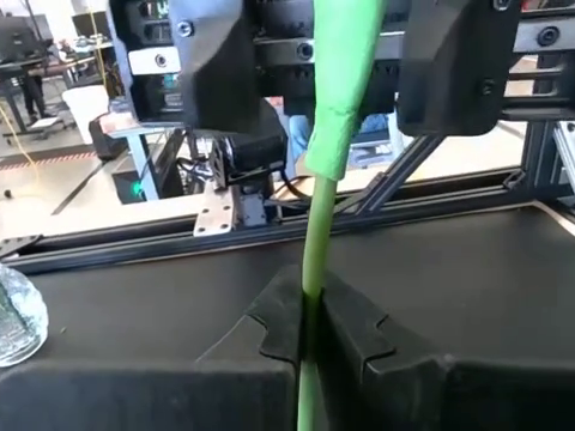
[request] How far does the camera sit from point [362, 384]? Tell me briefly.
[reply] In this image, the depth of point [362, 384] is roughly 6.3 cm.
[request] How far does the camera sit from point [37, 52]? Tell me briefly.
[reply] In this image, the depth of point [37, 52] is roughly 427.7 cm.
[request] How far does the camera sit from point [158, 297]? Tell me briefly.
[reply] In this image, the depth of point [158, 297] is roughly 41.9 cm.
[request] How far does the camera sit from point [359, 214]? Tell me briefly.
[reply] In this image, the depth of point [359, 214] is roughly 50.0 cm.
[request] How far does the camera sit from point [47, 337]? Tell me briefly.
[reply] In this image, the depth of point [47, 337] is roughly 38.3 cm.
[request] How far does the camera sit from point [50, 271]? Tell me briefly.
[reply] In this image, the depth of point [50, 271] is roughly 49.5 cm.
[request] How far away does point [271, 352] sit from the point where this was shot? Tell me briefly.
[reply] The depth of point [271, 352] is 6.0 cm.
